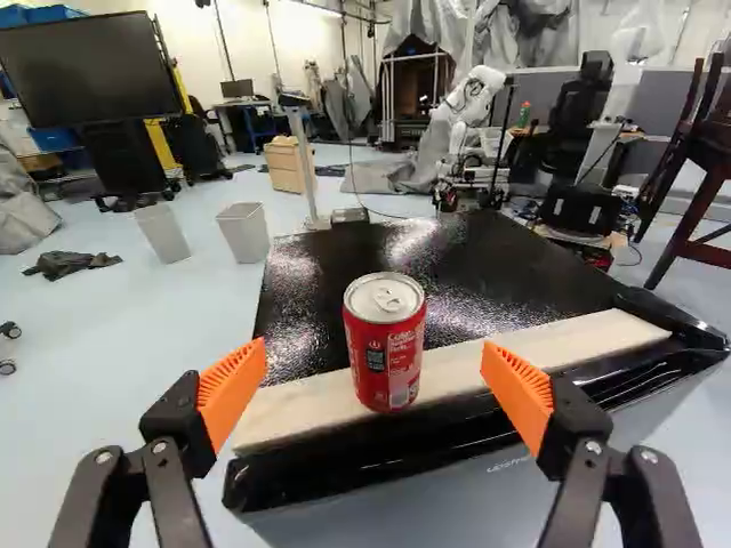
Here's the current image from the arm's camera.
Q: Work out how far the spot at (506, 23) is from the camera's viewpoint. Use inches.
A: 107.5 in.
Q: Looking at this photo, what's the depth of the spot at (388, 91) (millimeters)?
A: 4773 mm.
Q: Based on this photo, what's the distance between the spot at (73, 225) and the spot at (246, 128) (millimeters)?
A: 4226 mm.
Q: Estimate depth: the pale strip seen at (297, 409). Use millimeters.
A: 242 mm.
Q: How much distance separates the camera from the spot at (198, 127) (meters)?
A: 3.921 m.
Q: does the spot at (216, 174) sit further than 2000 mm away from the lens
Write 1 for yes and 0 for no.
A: 1
